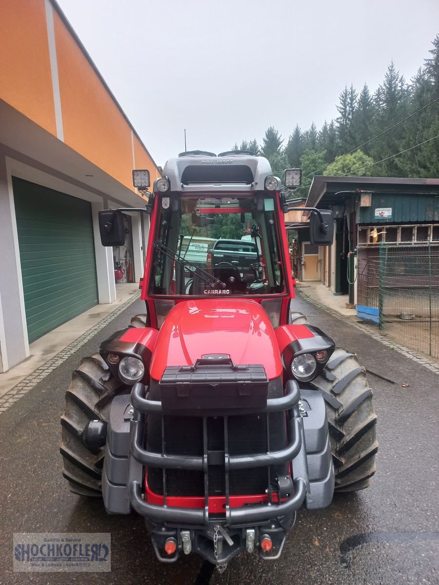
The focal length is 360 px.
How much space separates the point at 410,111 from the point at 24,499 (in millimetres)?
43863

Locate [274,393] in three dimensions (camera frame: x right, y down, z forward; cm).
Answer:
(29, 53, 189)

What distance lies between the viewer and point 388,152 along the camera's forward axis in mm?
35531

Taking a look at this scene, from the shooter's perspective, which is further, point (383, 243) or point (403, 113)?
point (403, 113)

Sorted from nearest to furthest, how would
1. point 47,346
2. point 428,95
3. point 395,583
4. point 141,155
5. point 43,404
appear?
point 395,583, point 43,404, point 47,346, point 141,155, point 428,95

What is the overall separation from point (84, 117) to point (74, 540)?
6.66 meters

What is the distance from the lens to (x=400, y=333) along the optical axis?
7465mm

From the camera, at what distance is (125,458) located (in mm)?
2010

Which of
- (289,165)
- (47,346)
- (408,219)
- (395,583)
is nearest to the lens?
(395,583)

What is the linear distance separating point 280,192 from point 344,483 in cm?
231

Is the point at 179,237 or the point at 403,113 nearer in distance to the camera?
the point at 179,237

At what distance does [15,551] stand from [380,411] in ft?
12.2

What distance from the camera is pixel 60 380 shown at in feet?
17.6

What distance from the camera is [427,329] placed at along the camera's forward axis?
7.51m

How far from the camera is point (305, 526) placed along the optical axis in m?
2.49

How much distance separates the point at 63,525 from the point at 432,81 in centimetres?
4306

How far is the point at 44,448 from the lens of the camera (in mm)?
3574

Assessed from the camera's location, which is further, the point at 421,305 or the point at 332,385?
the point at 421,305

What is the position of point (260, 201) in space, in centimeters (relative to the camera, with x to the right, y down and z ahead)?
(36, -79, 312)

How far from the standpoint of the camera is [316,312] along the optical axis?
10039 mm

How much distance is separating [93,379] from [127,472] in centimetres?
82

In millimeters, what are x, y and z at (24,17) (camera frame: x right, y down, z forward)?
(-2499, -3516, 4609)

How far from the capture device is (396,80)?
4403cm
